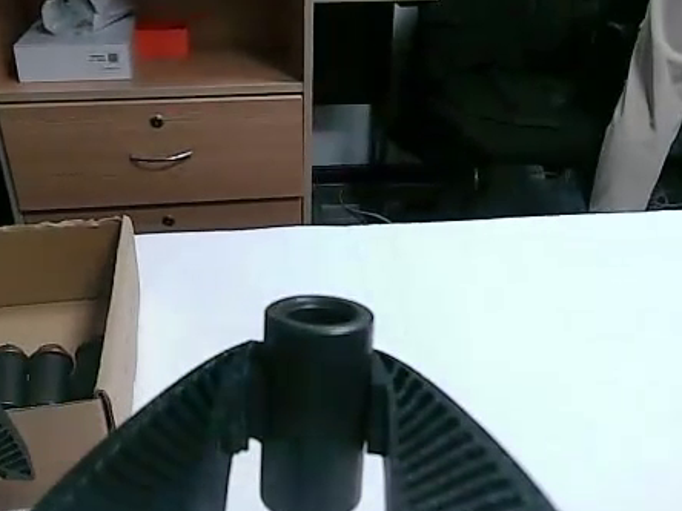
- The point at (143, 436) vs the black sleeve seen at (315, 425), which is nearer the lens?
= point at (143, 436)
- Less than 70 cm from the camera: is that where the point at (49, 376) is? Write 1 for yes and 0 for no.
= 1
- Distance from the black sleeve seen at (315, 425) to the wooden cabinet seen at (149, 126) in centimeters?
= 90
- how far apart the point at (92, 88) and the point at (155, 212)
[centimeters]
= 19
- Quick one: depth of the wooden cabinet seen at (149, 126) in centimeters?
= 96
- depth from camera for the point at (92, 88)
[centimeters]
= 94
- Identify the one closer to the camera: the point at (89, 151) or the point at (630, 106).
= point at (89, 151)
